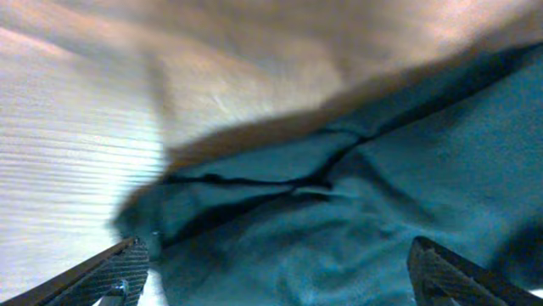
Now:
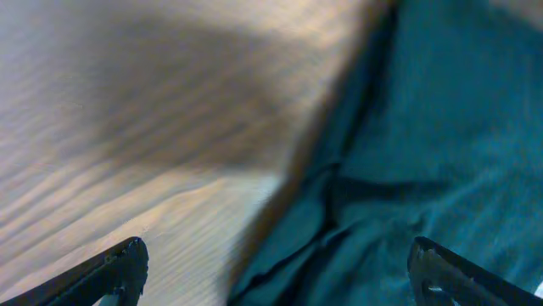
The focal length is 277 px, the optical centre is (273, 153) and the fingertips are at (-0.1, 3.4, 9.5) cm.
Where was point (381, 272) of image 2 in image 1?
[328, 248]
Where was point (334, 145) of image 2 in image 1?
[381, 119]
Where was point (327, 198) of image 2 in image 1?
[333, 158]
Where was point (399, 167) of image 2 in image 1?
[412, 180]
